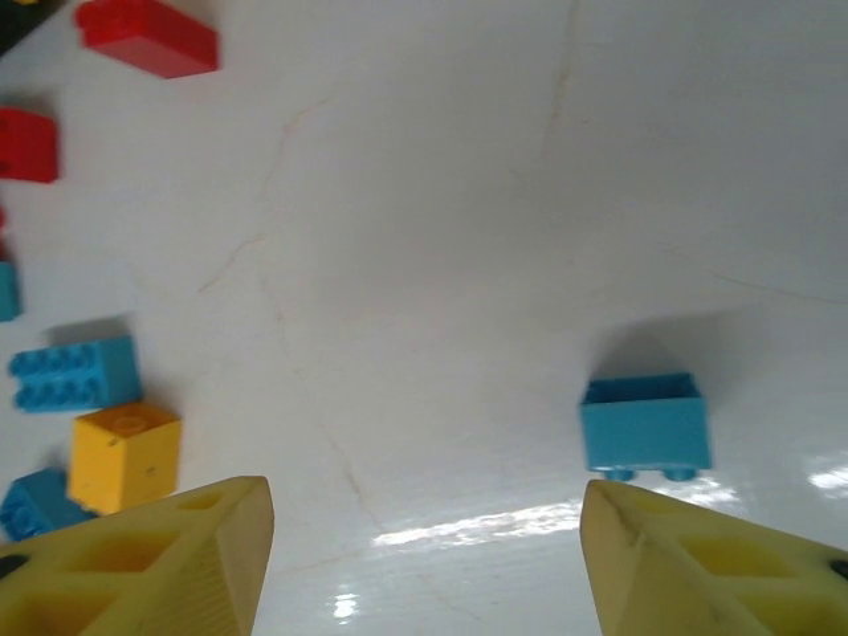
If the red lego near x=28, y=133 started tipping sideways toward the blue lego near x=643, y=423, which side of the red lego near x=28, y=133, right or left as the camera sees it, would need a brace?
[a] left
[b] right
b
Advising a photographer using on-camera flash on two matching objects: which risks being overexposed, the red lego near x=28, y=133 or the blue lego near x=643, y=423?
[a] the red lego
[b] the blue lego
b
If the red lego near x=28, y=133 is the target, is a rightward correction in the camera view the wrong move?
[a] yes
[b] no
a
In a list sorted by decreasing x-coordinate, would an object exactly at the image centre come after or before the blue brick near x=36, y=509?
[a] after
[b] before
b
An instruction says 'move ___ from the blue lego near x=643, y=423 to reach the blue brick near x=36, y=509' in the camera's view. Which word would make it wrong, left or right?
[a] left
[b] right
b
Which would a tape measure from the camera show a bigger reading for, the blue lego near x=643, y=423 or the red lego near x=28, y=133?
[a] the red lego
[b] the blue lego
a
